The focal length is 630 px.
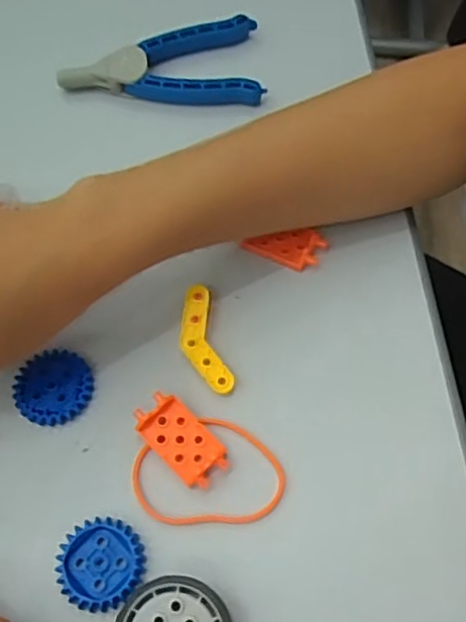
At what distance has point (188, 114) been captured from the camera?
40.5cm

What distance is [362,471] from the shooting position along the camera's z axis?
29.4 centimetres

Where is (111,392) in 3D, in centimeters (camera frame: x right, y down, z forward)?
(-6.2, 4.2, 31.6)

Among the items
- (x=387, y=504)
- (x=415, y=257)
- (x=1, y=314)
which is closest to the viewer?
(x=1, y=314)

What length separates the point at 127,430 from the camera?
307mm

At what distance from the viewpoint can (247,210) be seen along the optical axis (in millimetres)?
302

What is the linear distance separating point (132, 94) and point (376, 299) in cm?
20.5

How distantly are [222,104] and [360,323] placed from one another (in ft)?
0.561

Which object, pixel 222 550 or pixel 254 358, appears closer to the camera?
pixel 222 550

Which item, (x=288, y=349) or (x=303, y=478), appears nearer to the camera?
(x=303, y=478)

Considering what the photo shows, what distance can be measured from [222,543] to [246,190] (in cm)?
16.4

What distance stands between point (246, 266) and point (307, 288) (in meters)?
0.036

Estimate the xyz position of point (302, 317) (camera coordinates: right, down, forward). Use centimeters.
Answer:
(3.7, 0.4, 33.7)

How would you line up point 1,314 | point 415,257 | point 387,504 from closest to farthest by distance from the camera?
point 1,314, point 387,504, point 415,257

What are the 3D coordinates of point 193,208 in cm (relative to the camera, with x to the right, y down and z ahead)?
(-1.8, -4.7, 28.8)

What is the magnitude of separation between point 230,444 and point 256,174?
12.9 centimetres

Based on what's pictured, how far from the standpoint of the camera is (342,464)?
296 mm

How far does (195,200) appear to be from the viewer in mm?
287

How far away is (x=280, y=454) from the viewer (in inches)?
11.82

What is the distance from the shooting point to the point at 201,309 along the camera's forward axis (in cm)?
32.5

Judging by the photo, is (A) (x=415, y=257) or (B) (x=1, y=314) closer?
(B) (x=1, y=314)

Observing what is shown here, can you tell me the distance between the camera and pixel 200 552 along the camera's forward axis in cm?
28.0

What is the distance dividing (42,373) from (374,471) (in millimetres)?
171
